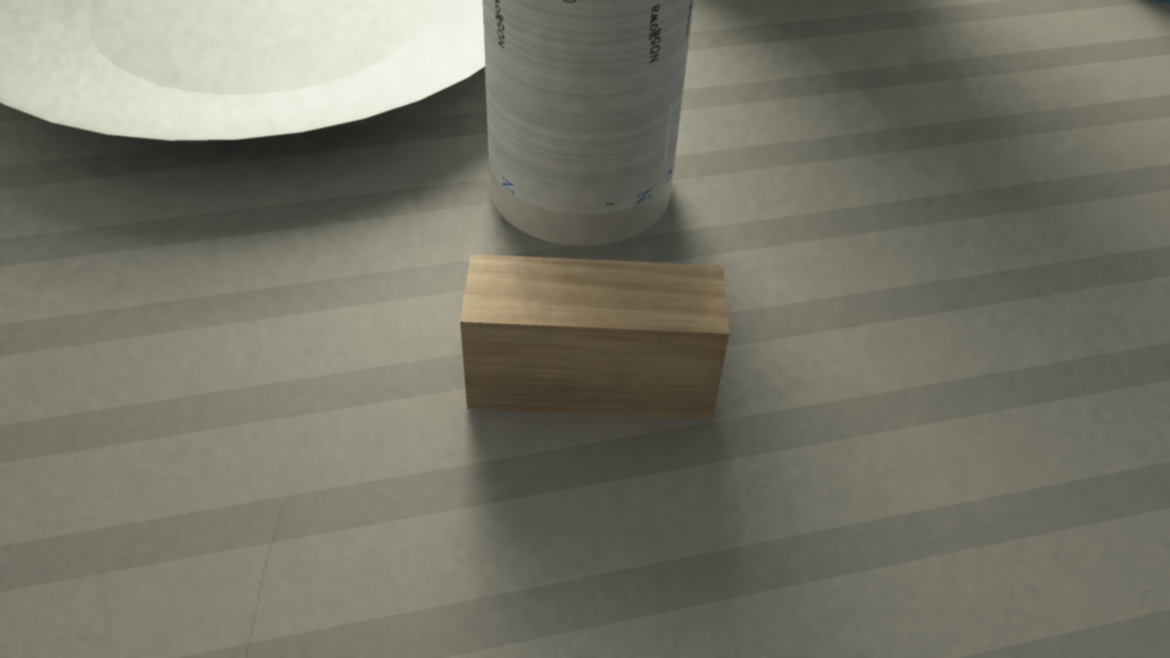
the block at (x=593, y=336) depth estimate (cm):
30.1
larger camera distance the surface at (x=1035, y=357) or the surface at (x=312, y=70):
surface at (x=312, y=70)
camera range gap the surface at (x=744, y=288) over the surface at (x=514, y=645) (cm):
9.5
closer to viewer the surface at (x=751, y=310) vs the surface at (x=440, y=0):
surface at (x=751, y=310)
